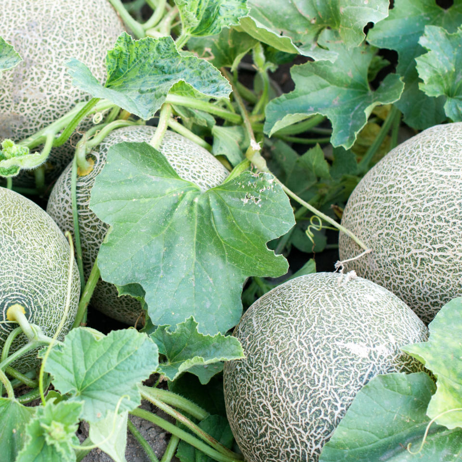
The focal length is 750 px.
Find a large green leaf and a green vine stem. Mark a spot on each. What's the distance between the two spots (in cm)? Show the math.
Large green leaf: at (186, 235), depth ≈ 53.1 cm
Green vine stem: at (263, 168), depth ≈ 59.0 cm
Difference in the image plane ≈ 7.7 cm
Depth difference = 59.0 - 53.1 = 5.9 cm
Distance = sqrt(difference in the image plane^2 + depth difference^2) = sqrt(7.7^2 + 5.9^2) = 9.7 cm
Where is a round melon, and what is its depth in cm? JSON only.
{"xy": [96, 229], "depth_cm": 56.1}
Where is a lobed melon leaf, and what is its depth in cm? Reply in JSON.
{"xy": [148, 75], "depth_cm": 52.6}
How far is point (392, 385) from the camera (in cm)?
46.3
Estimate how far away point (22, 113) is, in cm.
58.2
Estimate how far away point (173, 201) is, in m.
0.53
